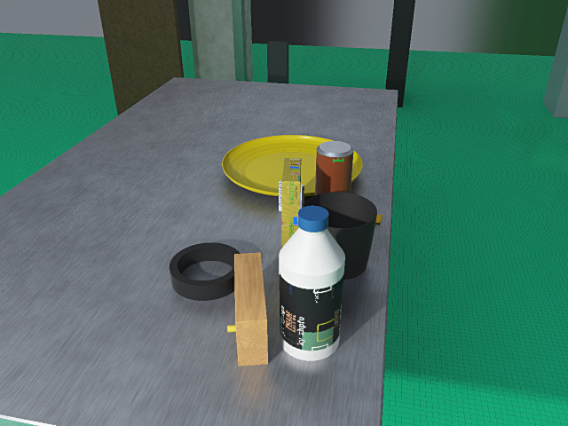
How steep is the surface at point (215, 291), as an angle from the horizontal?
90°
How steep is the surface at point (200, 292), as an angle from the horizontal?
90°
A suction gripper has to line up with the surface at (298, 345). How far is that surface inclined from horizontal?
90°
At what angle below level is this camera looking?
30°
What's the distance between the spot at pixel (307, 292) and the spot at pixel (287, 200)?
18.1 cm
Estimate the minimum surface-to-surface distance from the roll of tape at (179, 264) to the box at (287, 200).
5.7 cm
